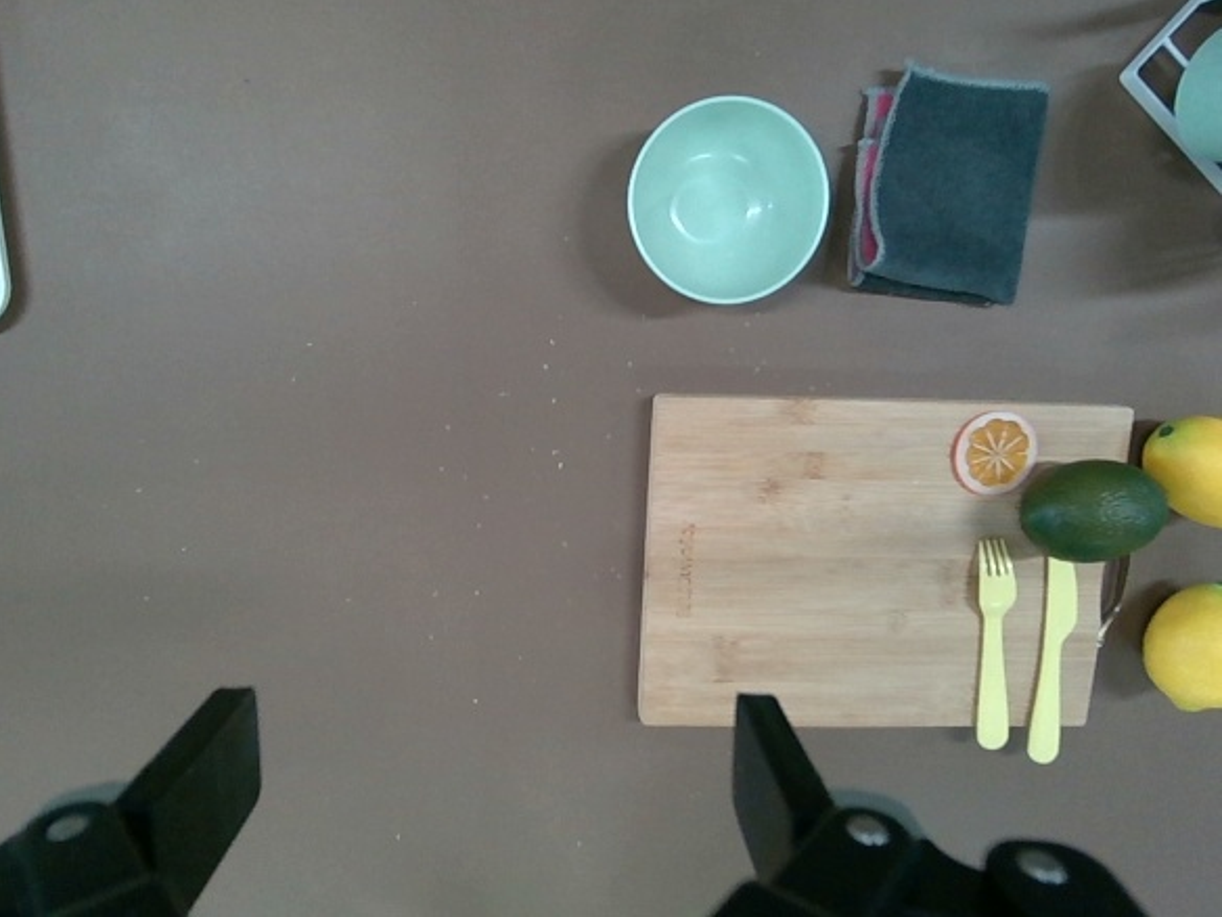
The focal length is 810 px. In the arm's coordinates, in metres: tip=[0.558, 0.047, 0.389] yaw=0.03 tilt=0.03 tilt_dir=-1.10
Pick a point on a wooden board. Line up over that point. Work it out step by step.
Wooden board: at (815, 528)
Going straight down, the gripper lands at: (528, 422)
Error right in the picture: about 0.196 m
Error up in the picture: about -0.075 m
Picture right, in the arm's axes = (cos(yaw), sin(yaw)) = (cos(0.03), sin(0.03)) = (1.000, 0.030)
Picture up, in the arm's axes = (-sin(yaw), cos(yaw)) = (-0.030, 1.000)
Move = error right * picture right + error up * picture up = 0.196 * (1.000, 0.030) + (-0.075) * (-0.030, 1.000) = (0.198, -0.069) m
New position = tip + move = (0.558, 0.047) + (0.198, -0.069) = (0.756, -0.022) m
Length of the move = sqrt(0.198^2 + (-0.069)^2) = 0.210 m
Lined up to begin with (within 0.02 m)? 0.210 >= 0.02, so no
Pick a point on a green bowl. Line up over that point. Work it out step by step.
Green bowl: at (727, 193)
Going straight down, the gripper lands at: (528, 422)
Error right in the picture: about 0.130 m
Error up in the picture: about 0.149 m
Picture right, in the arm's axes = (cos(yaw), sin(yaw)) = (cos(0.03), sin(0.03)) = (1.000, 0.030)
Picture up, in the arm's axes = (-sin(yaw), cos(yaw)) = (-0.030, 1.000)
Move = error right * picture right + error up * picture up = 0.130 * (1.000, 0.030) + 0.149 * (-0.030, 1.000) = (0.126, 0.153) m
New position = tip + move = (0.558, 0.047) + (0.126, 0.153) = (0.684, 0.200) m
Length of the move = sqrt(0.126^2 + 0.153^2) = 0.198 m
Lined up to begin with (within 0.02 m)? 0.198 >= 0.02, so no
